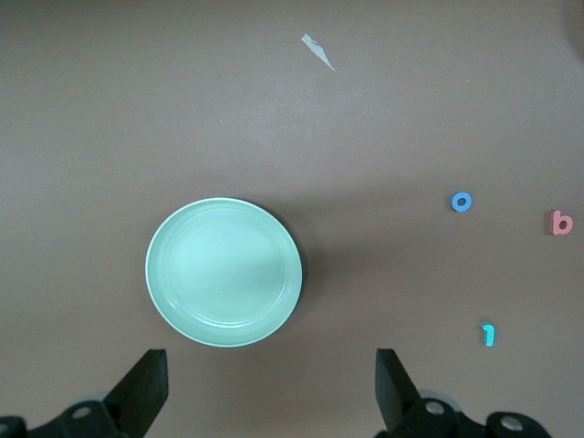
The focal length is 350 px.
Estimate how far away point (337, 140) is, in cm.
43.9
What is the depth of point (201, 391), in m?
0.51
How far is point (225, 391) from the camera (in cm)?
50.9
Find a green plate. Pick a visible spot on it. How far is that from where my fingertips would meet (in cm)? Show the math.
Where the fingertips would meet: at (272, 356), depth ≈ 16.4 cm
Green plate: at (224, 266), depth ≈ 46.7 cm
Ahead = object depth - fingertip depth = 46.7 - 16.4 = 30.3 cm
Right of the fingertips ≈ -8.3 cm
Down from the fingertips ≈ -0.4 cm
Total distance = √(ahead² + right² + down²) = √(30.3² + (-8.3)² + (-0.4)²) = 31.4 cm
